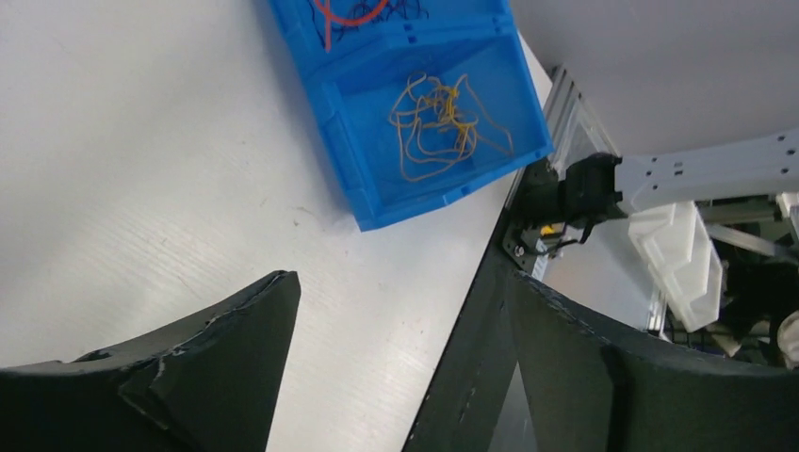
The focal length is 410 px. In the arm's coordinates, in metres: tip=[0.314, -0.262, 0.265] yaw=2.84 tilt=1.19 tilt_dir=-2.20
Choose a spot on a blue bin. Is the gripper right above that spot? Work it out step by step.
Blue bin: pixel (500, 82)
Spot straight below the gripper: (221, 296)
Offset right in the picture ≈ 0.263 m
Offset up in the picture ≈ 0.251 m
Picture right, in the arm's axes = (cos(yaw), sin(yaw)) = (cos(2.84), sin(2.84)) = (-0.955, 0.297)
Picture up, in the arm's axes = (-sin(yaw), cos(yaw)) = (-0.297, -0.955)
Move = offset right · picture right + offset up · picture up = 0.263 · (-0.955, 0.297) + 0.251 · (-0.297, -0.955) = (-0.326, -0.162) m
New position = tip + move = (0.314, -0.262) + (-0.326, -0.162) = (-0.012, -0.424) m
Distance to move = √((-0.326)² + (-0.162)²) = 0.364 m
Lined up (within 0.02 m)? 0.364 ≥ 0.02, so no
